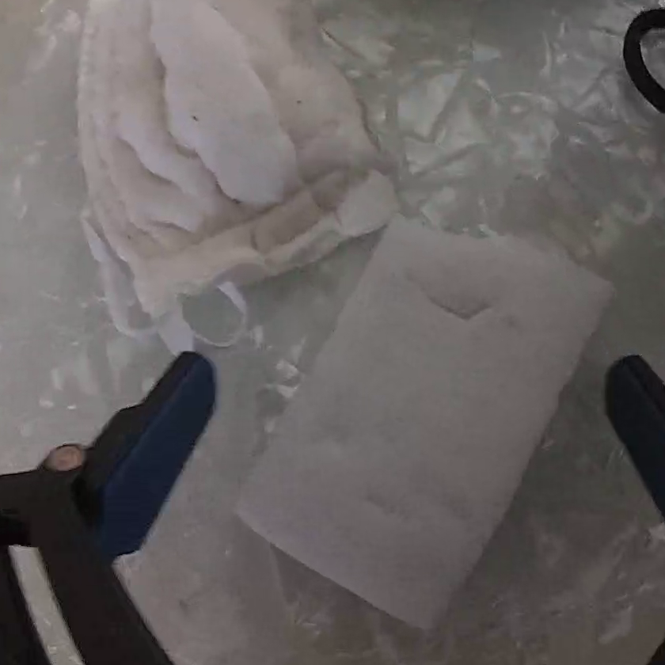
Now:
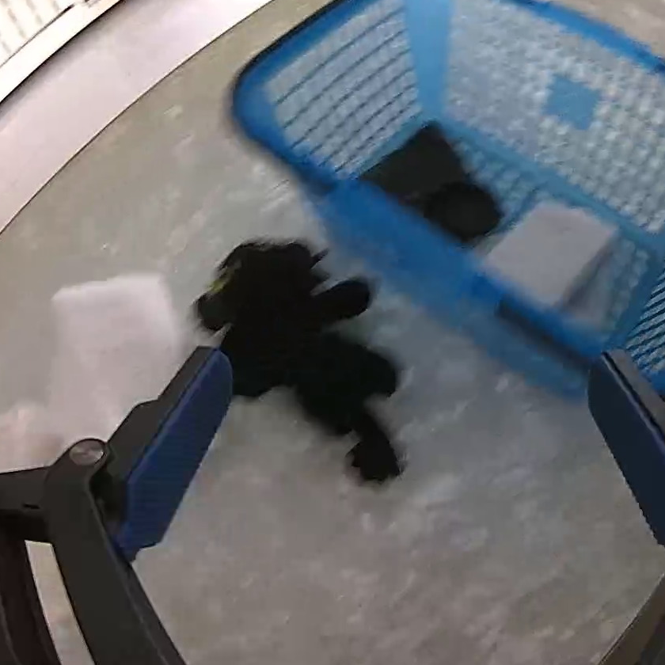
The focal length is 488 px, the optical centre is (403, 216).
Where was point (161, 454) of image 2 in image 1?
on the gripper
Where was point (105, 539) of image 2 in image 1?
on the gripper
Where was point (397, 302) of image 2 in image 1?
out of view
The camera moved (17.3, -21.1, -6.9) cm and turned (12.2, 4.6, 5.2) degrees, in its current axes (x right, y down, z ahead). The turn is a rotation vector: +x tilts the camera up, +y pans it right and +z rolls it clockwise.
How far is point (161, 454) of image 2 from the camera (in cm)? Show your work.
Match in image 1: it moves with the camera, so can't triangulate
Depth ≈ 7.2 cm
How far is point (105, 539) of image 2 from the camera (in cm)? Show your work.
Match in image 1: it moves with the camera, so can't triangulate
Depth ≈ 4.8 cm
